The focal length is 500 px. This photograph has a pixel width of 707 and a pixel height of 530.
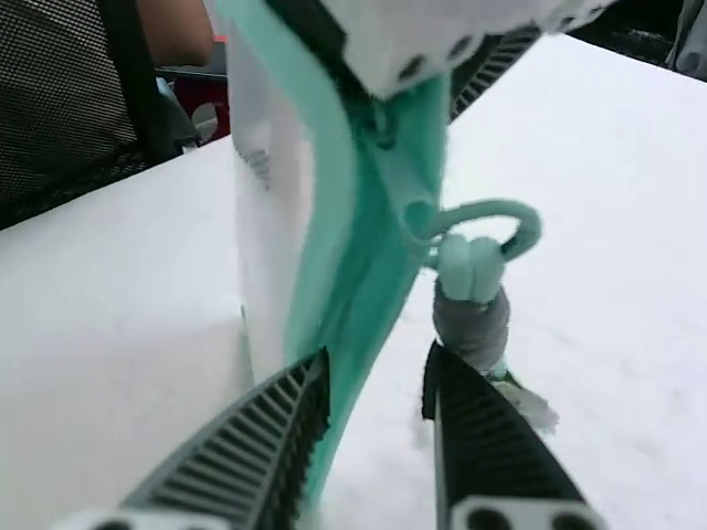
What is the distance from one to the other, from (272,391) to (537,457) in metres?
0.06

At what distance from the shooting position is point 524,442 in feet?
0.32

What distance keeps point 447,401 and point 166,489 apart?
0.06m

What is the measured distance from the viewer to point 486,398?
4.41 inches

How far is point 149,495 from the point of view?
81mm

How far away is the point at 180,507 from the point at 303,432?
3.0 centimetres

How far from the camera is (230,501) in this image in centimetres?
8.1

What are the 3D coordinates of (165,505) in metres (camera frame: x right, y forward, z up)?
(-0.028, 0.078, -0.038)

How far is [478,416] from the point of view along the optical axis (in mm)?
106

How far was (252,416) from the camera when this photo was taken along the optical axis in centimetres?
10.0

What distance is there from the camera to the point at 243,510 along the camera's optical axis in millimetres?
80

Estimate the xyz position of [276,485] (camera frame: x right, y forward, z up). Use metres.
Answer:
(-0.012, 0.087, -0.039)

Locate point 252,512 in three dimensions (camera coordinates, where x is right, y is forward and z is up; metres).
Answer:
(-0.014, 0.080, -0.040)

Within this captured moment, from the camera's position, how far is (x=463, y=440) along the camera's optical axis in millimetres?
99

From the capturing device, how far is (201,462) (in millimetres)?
87
